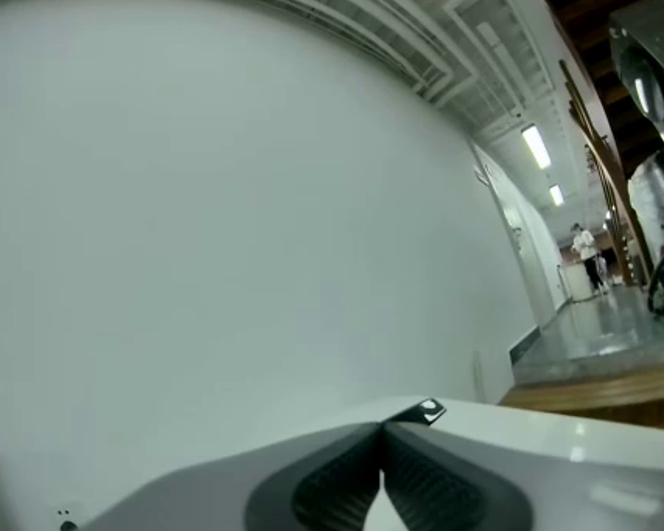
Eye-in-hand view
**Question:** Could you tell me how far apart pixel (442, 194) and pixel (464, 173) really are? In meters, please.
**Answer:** 0.68

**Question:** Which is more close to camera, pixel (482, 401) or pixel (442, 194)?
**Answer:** pixel (482, 401)

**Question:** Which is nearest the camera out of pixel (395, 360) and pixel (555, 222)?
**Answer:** pixel (395, 360)

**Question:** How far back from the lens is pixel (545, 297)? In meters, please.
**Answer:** 1.85

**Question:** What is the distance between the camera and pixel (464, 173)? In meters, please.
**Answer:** 1.62

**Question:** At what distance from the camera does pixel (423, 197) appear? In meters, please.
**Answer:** 1.06

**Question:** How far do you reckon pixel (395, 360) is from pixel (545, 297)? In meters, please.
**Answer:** 2.41

